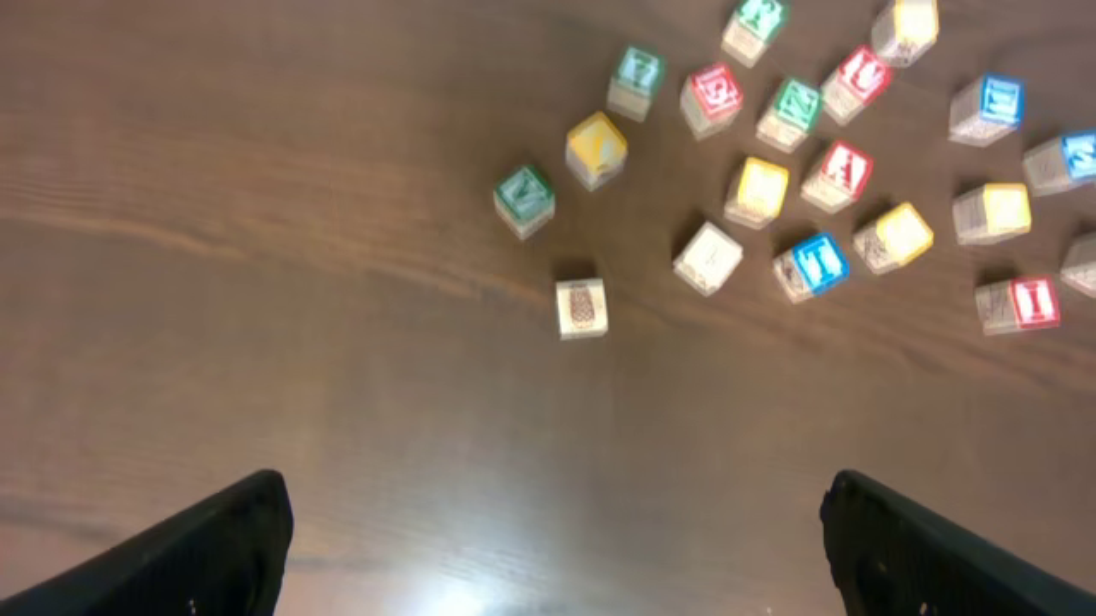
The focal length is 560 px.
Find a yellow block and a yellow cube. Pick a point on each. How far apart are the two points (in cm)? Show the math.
Yellow block: pixel (595, 139), depth ≈ 37.1 cm
Yellow cube: pixel (893, 240), depth ≈ 36.9 cm
Gap in the image plane ≈ 21.0 cm
Depth gap = 37.1 - 36.9 = 0.2 cm
Distance = √(gap in the image plane² + depth gap²) = √(21.0² + 0.2²) = 21.0 cm
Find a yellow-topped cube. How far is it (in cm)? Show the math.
Location: (756, 202)
Edges: (747, 225), (767, 163)
Span in the image = √((767 - 747)² + (225 - 163)²) = 65 px
Real span ≈ 4.3 cm
Depth = focal length · real span / span in the image = 560 · 4.3 / 65 = 37.0 cm
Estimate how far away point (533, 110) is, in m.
0.406
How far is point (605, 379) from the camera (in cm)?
37.7
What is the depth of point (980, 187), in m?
0.409
